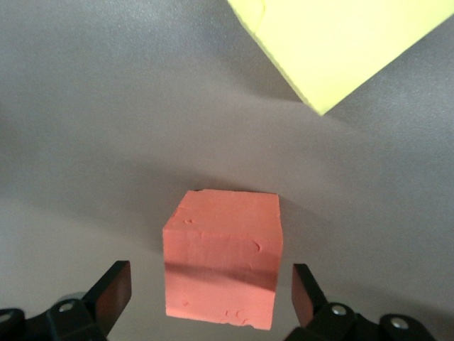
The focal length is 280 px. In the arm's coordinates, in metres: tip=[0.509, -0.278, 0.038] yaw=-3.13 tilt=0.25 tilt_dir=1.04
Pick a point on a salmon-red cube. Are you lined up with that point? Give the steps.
Salmon-red cube: pixel (223, 260)
Going straight down, the gripper lands at: (211, 277)
Error right in the picture ≈ 0.010 m
Error up in the picture ≈ 0.023 m
Picture right, in the arm's axes = (cos(yaw), sin(yaw)) = (cos(-3.13), sin(-3.13)) = (-1.000, -0.012)
Picture up, in the arm's axes = (-sin(yaw), cos(yaw)) = (0.012, -1.000)
Move = error right × picture right + error up × picture up = 0.010 × (-1.000, -0.012) + 0.023 × (0.012, -1.000) = (-0.010, -0.023) m
Target = tip + move = (0.509, -0.278) + (-0.010, -0.023) = (0.499, -0.301) m
Length of the move = √((-0.010)² + (-0.023)²) = 0.025 m
Lined up (within 0.02 m)? 0.025 ≥ 0.02, so no
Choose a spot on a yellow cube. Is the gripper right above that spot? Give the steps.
Yellow cube: pixel (340, 42)
Going straight down, the gripper lands at: (211, 277)
Error right in the picture ≈ 0.057 m
Error up in the picture ≈ 0.123 m
Picture right, in the arm's axes = (cos(yaw), sin(yaw)) = (cos(-3.13), sin(-3.13)) = (-1.000, -0.012)
Picture up, in the arm's axes = (-sin(yaw), cos(yaw)) = (0.012, -1.000)
Move = error right × picture right + error up × picture up = 0.057 × (-1.000, -0.012) + 0.123 × (0.012, -1.000) = (-0.056, -0.124) m
Target = tip + move = (0.509, -0.278) + (-0.056, -0.124) = (0.453, -0.402) m
Length of the move = √((-0.056)² + (-0.124)²) = 0.136 m
Lined up (within 0.02 m)? 0.136 ≥ 0.02, so no
